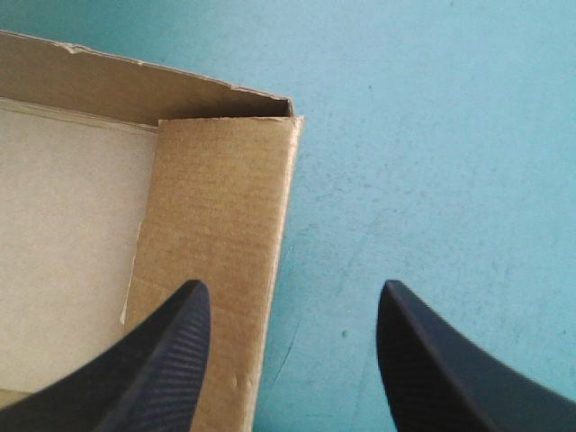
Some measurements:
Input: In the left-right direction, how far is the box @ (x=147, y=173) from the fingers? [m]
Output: For the box @ (x=147, y=173): 0.090 metres to the left.
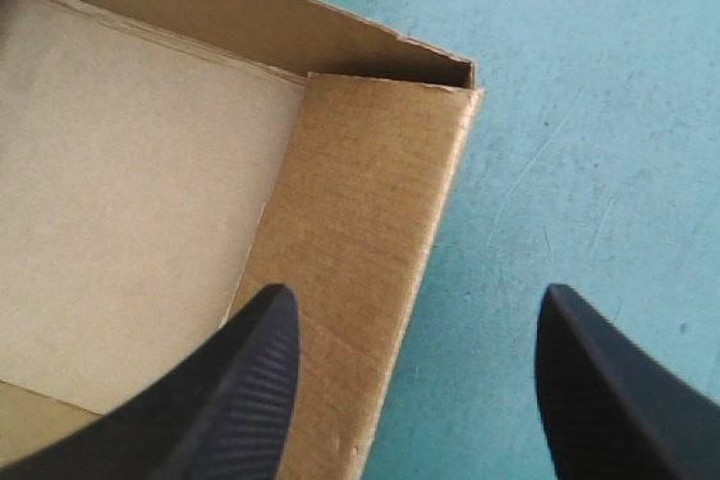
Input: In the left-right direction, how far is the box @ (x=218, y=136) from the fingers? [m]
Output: For the box @ (x=218, y=136): 0.093 metres to the left.
